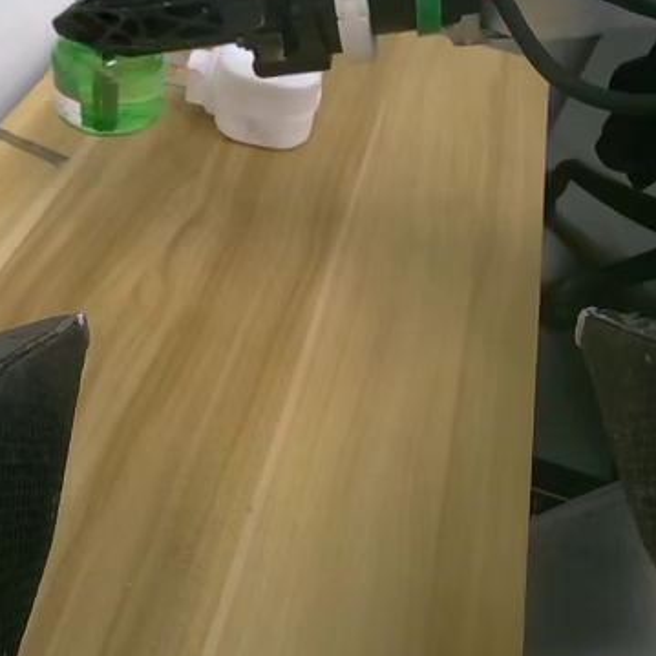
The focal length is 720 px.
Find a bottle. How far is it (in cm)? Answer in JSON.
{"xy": [105, 88], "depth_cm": 26.5}
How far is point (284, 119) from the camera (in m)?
0.40
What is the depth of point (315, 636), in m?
0.23
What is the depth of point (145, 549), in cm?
24.3
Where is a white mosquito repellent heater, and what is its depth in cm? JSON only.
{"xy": [258, 105], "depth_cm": 39.5}
